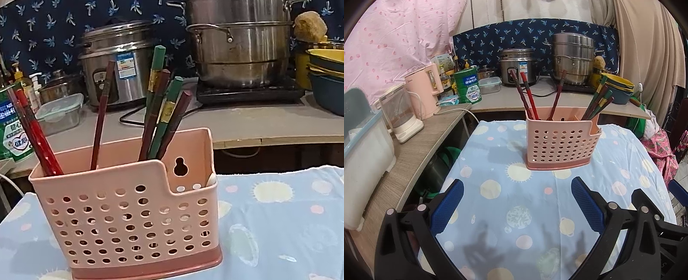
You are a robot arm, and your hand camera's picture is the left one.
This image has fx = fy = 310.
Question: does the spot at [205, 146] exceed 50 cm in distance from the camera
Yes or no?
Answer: No

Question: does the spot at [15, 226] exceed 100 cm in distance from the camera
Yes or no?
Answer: No

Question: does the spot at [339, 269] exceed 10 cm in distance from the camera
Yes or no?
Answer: Yes

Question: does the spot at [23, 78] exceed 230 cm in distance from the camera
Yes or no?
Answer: No

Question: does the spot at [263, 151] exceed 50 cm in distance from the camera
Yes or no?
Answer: Yes

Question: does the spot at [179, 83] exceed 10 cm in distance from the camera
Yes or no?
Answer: Yes

